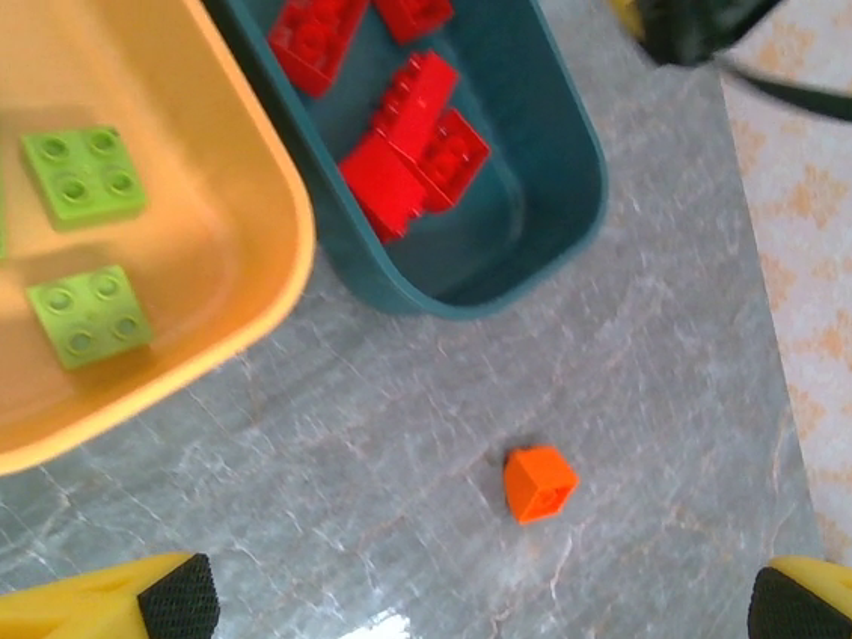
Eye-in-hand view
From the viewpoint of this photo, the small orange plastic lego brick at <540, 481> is 33.4 cm away.
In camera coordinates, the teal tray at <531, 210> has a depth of 36.7 cm.
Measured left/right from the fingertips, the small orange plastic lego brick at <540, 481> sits 3.2 cm to the right.
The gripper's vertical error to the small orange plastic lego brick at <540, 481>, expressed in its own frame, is 13.3 cm down.
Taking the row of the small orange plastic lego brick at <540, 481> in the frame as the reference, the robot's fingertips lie below it.
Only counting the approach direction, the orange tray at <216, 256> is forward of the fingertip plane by 18.8 cm.
